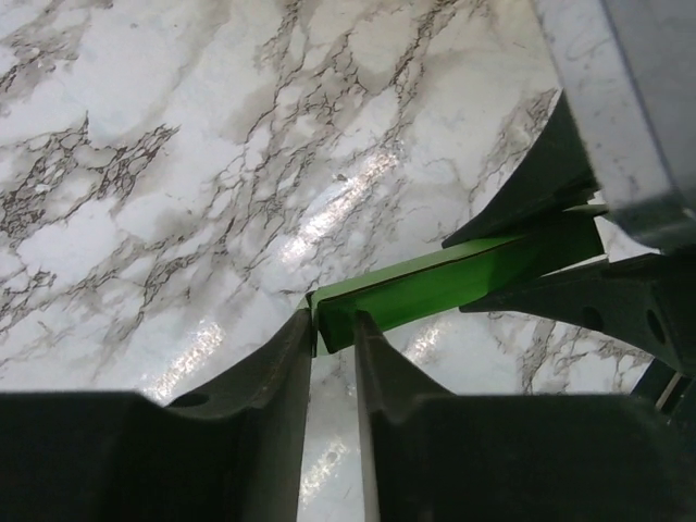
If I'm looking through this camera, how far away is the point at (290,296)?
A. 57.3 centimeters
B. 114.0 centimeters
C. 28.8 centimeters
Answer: C.
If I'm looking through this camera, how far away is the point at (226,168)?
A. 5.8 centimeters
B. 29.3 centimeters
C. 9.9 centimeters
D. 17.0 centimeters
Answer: B.
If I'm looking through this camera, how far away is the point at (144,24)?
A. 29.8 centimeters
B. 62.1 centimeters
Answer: A.
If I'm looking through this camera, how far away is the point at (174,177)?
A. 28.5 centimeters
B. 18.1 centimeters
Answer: A.
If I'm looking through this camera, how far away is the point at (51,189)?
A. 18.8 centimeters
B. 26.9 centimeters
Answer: B.
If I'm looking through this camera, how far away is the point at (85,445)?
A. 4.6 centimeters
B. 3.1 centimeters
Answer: B.
